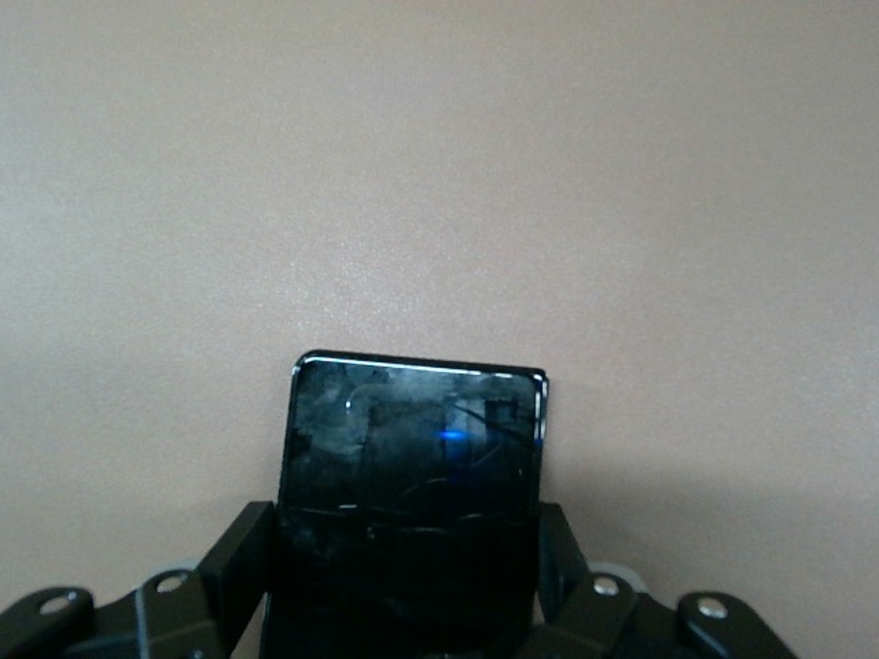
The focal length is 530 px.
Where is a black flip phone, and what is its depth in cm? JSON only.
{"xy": [407, 508], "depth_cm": 14.1}
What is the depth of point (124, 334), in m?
0.167
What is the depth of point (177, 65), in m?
0.177
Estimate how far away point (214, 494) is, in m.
0.159
